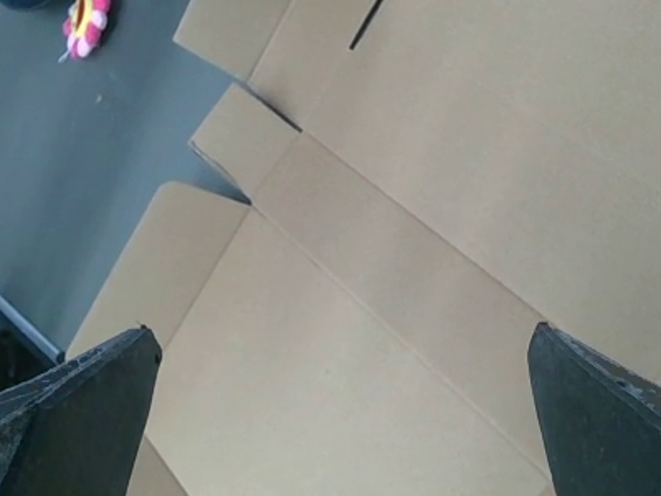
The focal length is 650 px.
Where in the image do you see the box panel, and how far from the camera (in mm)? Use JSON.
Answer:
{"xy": [375, 399], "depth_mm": 369}

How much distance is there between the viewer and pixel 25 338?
21.83 inches

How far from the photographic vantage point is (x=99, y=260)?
0.522 m

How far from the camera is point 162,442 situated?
0.454 m

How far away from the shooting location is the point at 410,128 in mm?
385

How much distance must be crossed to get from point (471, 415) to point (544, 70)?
189 millimetres

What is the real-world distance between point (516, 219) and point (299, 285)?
5.60 inches

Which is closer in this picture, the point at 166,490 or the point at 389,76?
the point at 389,76

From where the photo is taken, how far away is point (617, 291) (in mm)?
308

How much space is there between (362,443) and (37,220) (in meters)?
0.371

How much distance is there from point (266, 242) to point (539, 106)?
0.191m

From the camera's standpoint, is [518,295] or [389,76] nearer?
[518,295]

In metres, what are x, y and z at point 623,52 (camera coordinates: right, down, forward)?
(0.150, -0.100, 0.323)

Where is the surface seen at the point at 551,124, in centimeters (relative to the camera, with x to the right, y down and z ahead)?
(11.7, -6.5, 33.9)

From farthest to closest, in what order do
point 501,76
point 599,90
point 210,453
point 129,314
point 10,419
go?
point 129,314 > point 210,453 > point 501,76 > point 599,90 > point 10,419

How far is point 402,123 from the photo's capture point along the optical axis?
0.389 metres

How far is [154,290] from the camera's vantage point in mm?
479

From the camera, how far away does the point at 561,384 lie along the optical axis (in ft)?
0.416
